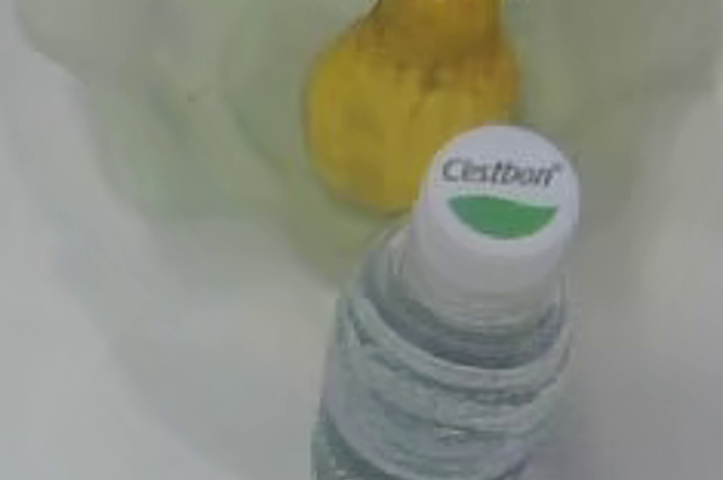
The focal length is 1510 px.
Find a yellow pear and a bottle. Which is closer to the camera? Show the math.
Yellow pear: pixel (416, 75), depth ~ 44.6 cm
Bottle: pixel (453, 336), depth ~ 32.6 cm
Compare the depths: 32.6 < 44.6
Closer to the camera: bottle
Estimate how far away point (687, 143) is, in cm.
51.4
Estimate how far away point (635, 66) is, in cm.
48.7
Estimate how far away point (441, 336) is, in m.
0.327
